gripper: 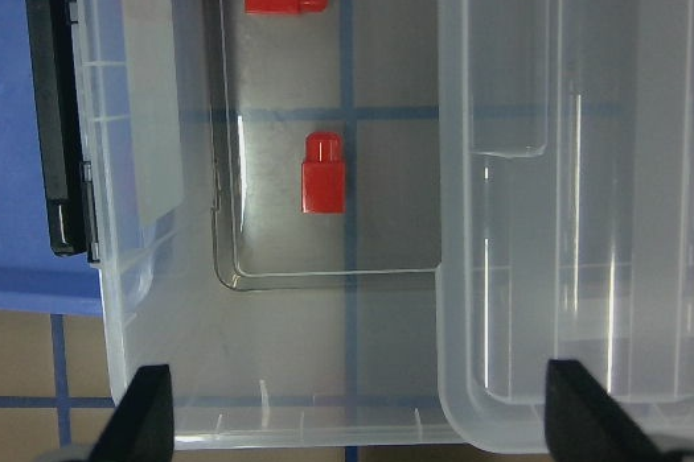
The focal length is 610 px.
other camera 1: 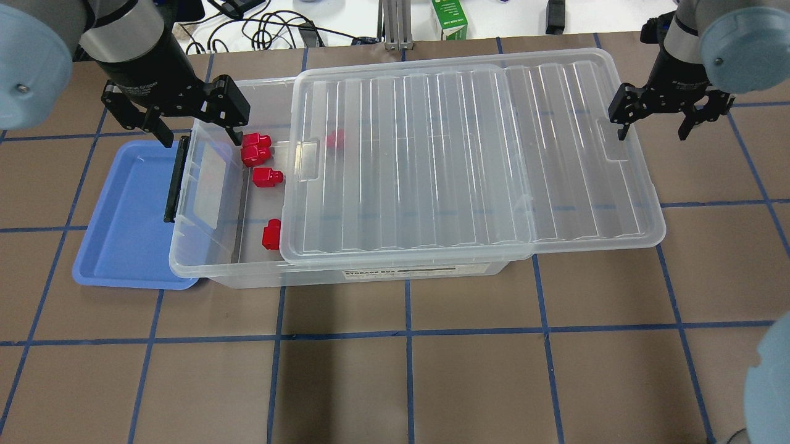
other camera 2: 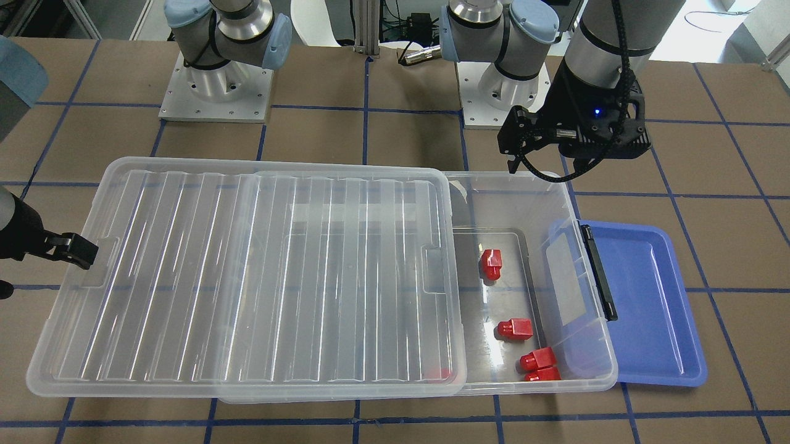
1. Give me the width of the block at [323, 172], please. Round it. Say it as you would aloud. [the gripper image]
three centimetres
